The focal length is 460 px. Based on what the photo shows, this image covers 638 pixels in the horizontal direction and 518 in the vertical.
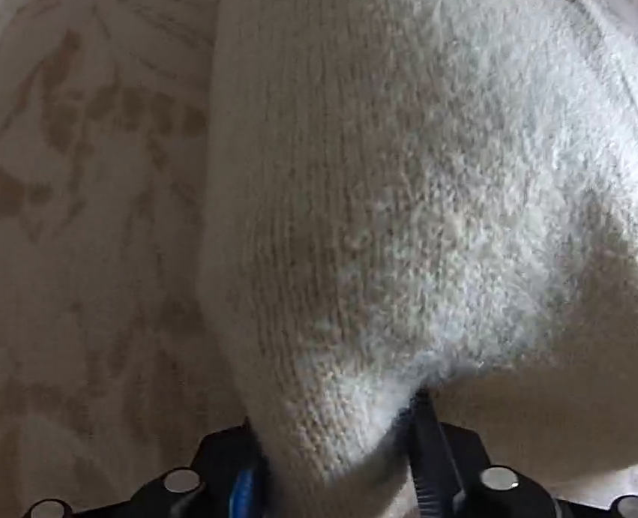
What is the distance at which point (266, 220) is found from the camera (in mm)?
100

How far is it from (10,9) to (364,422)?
19.1 cm

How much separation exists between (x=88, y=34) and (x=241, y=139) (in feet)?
0.29

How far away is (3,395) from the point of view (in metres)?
0.10

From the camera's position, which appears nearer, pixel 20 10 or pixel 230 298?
pixel 230 298

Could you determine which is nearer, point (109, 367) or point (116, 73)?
point (109, 367)

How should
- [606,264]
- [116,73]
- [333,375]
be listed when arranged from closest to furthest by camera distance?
[333,375] < [606,264] < [116,73]

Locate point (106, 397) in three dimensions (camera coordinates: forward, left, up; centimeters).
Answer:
(11.5, 6.0, -3.8)

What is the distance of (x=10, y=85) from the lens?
126mm

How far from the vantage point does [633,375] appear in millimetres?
116

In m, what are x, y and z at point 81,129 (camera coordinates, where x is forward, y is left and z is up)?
(0.132, 0.078, 0.043)

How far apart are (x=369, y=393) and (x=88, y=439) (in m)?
0.08

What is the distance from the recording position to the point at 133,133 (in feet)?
0.46

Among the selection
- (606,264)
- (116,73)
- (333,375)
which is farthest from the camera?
(116,73)

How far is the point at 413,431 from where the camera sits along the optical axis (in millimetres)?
97

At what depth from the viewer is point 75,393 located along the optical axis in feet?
0.37

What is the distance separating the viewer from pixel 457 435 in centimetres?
9.0

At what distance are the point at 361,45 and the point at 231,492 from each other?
106 mm

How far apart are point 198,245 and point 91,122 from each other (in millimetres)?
56

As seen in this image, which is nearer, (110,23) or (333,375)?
(333,375)

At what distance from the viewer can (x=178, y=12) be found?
0.16 meters

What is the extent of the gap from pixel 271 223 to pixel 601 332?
96 mm

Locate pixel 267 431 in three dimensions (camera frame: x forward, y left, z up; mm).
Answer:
(93, 11, -36)
